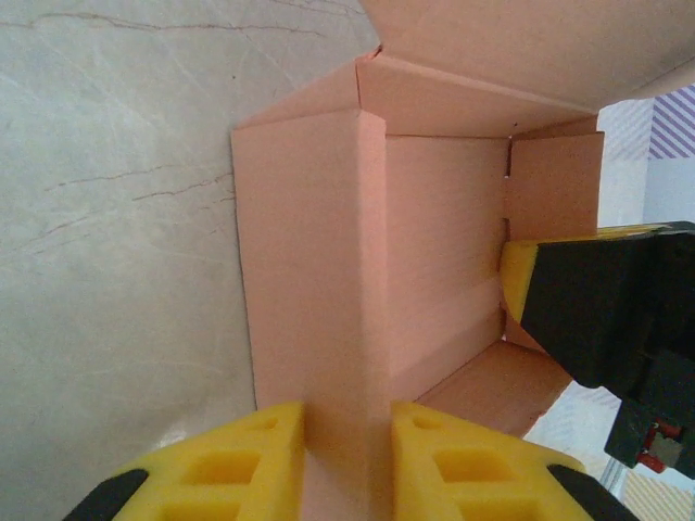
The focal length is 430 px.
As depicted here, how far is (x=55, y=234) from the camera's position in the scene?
0.074 meters

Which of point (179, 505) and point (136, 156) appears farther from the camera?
point (136, 156)

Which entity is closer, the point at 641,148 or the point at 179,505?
the point at 179,505

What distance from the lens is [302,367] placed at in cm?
8.8

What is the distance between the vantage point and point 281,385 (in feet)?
0.313

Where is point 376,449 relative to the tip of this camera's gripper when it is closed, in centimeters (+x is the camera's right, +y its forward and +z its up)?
(0.6, -1.2, 0.0)

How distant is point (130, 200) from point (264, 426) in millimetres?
50

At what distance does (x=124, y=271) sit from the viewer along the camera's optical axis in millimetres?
83

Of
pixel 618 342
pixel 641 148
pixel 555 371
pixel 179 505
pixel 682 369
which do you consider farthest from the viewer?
pixel 641 148

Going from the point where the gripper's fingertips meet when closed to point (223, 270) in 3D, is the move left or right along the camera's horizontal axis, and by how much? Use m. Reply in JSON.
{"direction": "left", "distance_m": 0.028}

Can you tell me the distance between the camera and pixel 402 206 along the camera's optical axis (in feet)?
0.458

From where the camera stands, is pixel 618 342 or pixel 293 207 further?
pixel 618 342

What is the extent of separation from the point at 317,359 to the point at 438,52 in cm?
6.2

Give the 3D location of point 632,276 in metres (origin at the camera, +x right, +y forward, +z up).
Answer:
(0.096, 0.140, -0.005)

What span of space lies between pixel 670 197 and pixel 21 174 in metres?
0.639

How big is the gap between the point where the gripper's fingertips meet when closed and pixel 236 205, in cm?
5.5

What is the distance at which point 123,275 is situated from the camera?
83mm

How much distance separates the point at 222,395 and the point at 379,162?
0.067 meters

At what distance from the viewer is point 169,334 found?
9.1cm

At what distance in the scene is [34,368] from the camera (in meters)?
0.074

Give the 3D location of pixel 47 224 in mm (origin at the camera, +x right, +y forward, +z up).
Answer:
(-51, 73, 7)

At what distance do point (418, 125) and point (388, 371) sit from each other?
76 mm

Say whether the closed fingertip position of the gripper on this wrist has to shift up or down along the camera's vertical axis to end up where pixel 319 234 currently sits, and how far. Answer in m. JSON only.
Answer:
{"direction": "up", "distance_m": 0.040}

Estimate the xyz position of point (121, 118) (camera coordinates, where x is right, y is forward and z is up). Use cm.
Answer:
(-4.1, 7.9, 2.7)

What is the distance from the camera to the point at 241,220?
9.6cm

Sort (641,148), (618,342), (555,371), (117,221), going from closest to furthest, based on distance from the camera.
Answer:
(117,221)
(618,342)
(555,371)
(641,148)

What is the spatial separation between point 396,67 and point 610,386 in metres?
0.141
